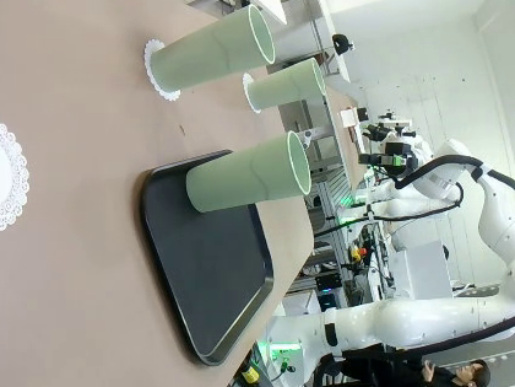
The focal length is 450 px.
To land on the cup, should the black tray seen at x=212, y=259 move up or down on screen? Up
Would the cup turn out too wide for fingers spreading to 4 cm? Reply YES or NO. YES
